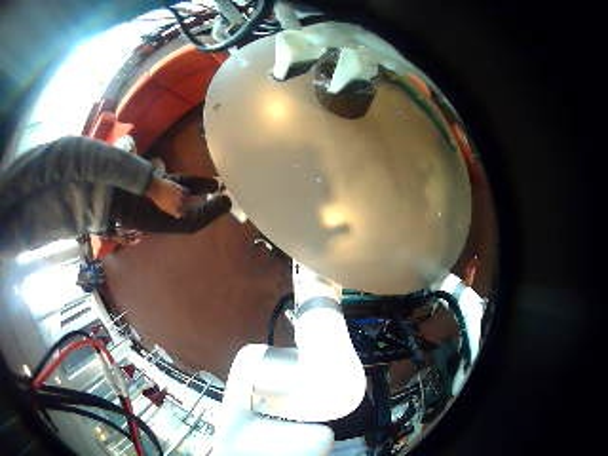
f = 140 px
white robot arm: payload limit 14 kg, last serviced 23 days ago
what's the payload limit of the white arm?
14 kg

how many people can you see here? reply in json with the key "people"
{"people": 1}

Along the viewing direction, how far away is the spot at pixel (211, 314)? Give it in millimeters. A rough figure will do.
~1461 mm

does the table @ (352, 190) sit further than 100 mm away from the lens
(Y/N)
Y

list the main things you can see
shiny oval surface, person, white robot arm, gripper fingers, dark object, cables

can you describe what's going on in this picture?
a fisheye view from a robot shows a big, pale, shiny oval surface with white gripper fingers near a dark object at its top edge. someone in a grey top is at the left, above a reddish-brown floor. there's also a white robot arm at the bottom and lots of cables around the edges.

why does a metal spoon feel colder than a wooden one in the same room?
metal conducts heat away from your hand faster than wood does.

